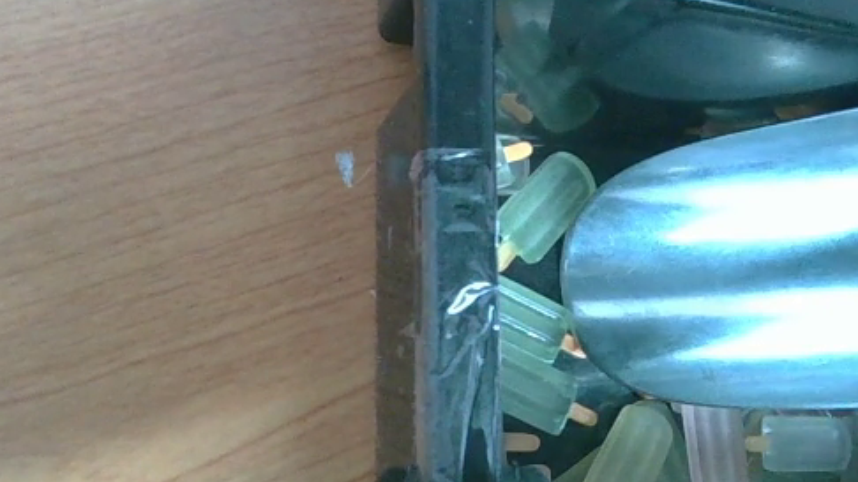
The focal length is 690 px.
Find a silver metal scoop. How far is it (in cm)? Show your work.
Location: (832, 260)
Edges: (796, 122), (796, 406)
Size in pixels = 406 - 122 = 284 px
True size ≈ 5.8 cm
Distance = focal length * true size / size in pixels = 690 * 5.8 / 284 = 14.1 cm
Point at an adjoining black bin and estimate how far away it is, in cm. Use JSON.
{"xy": [684, 39], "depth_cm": 11.8}
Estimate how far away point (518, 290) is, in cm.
16.5
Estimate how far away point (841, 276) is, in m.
0.134
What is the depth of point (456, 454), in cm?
8.6
